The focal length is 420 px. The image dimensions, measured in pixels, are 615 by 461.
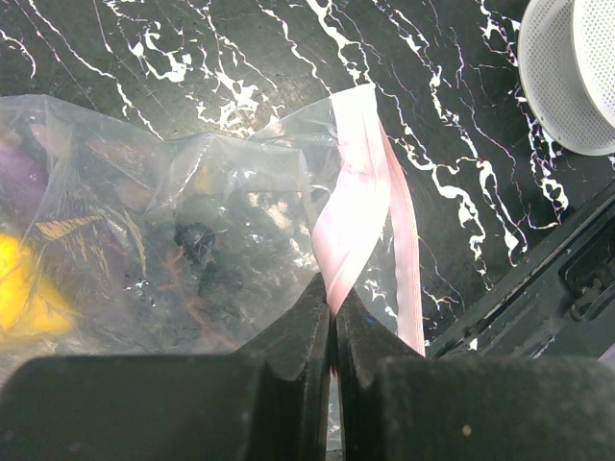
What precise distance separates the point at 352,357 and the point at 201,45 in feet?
1.027

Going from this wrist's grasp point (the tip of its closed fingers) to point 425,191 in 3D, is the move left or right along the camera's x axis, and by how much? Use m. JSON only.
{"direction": "right", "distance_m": 0.101}

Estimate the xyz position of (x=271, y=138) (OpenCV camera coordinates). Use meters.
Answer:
(-0.028, -0.074, 0.339)

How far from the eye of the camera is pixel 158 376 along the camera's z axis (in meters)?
0.034

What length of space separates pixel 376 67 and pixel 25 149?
0.903 ft

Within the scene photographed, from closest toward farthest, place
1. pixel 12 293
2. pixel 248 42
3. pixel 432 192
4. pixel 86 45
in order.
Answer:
1. pixel 12 293
2. pixel 86 45
3. pixel 248 42
4. pixel 432 192

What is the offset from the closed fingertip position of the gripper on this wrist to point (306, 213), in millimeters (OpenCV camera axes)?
(-9, -33, 188)

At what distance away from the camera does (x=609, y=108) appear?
0.351 m

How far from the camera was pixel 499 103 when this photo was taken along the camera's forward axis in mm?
399

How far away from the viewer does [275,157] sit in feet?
1.105

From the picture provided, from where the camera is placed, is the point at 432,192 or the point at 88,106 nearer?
the point at 88,106

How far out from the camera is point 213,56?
0.328 meters

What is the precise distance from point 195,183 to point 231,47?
111 millimetres

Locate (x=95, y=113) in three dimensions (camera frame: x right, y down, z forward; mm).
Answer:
(-151, -83, 307)

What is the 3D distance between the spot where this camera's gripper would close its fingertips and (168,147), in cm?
22.1

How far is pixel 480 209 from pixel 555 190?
3.88 inches

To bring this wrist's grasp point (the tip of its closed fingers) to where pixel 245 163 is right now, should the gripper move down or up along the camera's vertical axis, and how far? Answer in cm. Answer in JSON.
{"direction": "up", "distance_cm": 7.2}

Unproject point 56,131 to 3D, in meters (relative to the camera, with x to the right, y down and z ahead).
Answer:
(-0.173, -0.069, 0.298)

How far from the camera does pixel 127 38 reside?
1.025 ft

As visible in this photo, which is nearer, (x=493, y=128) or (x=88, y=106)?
(x=88, y=106)

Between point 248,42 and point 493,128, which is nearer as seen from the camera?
point 248,42

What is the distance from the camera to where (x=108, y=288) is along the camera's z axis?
30.4 centimetres

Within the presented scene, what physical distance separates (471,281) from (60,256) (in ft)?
1.130

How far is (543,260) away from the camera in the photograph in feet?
1.368

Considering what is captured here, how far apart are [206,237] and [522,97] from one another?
33.7 cm

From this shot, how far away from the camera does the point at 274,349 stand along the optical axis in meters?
0.082

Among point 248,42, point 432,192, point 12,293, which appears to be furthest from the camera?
point 432,192
